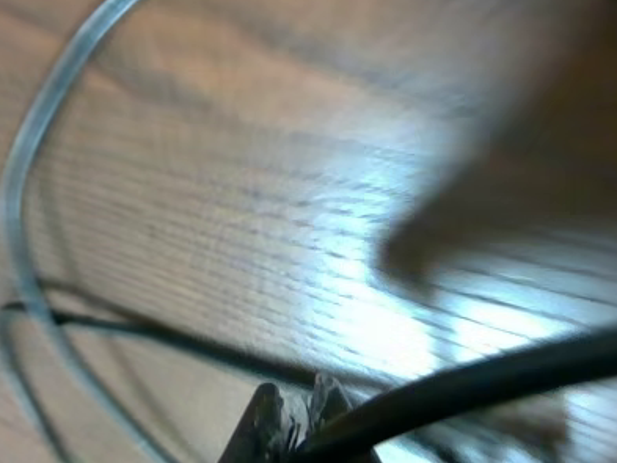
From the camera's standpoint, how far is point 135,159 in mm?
132

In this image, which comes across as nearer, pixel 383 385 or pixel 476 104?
pixel 476 104

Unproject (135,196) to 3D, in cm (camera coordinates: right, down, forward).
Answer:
(-4.8, -1.0, 13.9)

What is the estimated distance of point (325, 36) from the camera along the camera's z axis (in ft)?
0.316

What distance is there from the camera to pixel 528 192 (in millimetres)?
91

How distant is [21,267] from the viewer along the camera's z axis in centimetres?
18.4

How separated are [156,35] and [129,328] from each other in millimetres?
96

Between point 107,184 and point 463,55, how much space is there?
3.97 inches

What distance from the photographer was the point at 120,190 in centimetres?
14.1

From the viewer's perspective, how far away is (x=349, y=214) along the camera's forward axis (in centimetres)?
11.0

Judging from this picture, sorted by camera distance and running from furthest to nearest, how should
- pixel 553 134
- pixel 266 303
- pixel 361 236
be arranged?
pixel 266 303, pixel 361 236, pixel 553 134

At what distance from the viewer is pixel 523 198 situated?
0.092m

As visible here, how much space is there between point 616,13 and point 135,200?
0.114 metres

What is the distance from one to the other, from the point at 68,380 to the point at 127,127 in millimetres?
128

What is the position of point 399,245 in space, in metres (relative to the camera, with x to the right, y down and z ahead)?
(0.019, 0.003, 0.107)

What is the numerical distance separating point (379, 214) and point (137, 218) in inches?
2.85

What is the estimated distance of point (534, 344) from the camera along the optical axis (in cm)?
10.2

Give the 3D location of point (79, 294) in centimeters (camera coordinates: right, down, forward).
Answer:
(-8.0, 2.2, 17.2)

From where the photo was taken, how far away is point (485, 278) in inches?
3.99

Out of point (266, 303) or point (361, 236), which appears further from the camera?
point (266, 303)

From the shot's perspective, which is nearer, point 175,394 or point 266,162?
point 266,162

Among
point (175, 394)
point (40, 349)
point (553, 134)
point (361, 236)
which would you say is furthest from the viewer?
point (40, 349)

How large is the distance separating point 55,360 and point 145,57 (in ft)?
0.466
